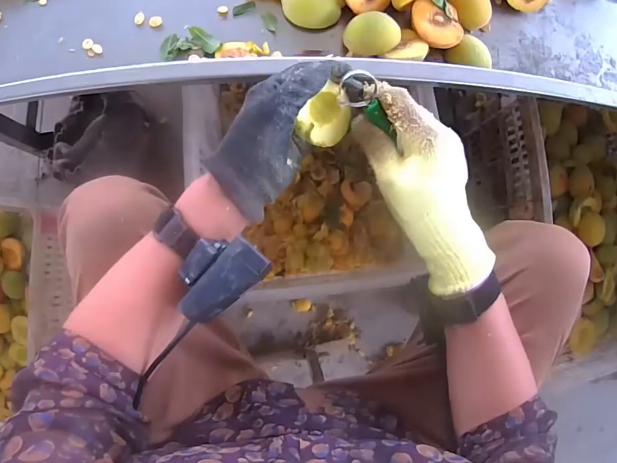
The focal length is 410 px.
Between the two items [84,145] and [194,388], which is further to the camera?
[84,145]

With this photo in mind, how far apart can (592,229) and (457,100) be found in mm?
418

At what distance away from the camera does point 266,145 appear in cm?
29.0

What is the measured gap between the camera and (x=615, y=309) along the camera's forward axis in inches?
28.33

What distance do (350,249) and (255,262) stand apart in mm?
428

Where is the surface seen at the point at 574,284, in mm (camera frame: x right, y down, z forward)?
(270, 54, 350)

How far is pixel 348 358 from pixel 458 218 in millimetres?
572

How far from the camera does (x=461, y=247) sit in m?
0.317

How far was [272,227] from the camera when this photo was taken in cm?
70.4

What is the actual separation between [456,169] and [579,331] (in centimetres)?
58.2

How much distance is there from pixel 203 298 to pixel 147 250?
5.9 centimetres

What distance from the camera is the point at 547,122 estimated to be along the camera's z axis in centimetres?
70.3

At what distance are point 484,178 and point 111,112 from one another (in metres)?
0.738

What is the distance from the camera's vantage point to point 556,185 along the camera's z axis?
0.682 meters

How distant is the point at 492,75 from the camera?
0.393 meters

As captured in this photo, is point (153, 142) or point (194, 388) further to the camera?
point (153, 142)

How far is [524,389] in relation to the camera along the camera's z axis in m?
0.331

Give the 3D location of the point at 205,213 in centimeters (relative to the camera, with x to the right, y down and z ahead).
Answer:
(-7.6, -1.3, 29.9)

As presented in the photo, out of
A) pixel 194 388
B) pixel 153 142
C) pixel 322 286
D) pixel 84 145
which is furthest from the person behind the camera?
pixel 153 142

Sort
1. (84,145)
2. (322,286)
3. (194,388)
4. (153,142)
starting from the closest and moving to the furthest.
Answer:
(194,388) < (322,286) < (84,145) < (153,142)

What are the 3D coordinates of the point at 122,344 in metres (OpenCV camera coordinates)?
(-0.144, 0.092, 0.293)

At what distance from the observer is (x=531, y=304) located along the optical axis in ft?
1.173
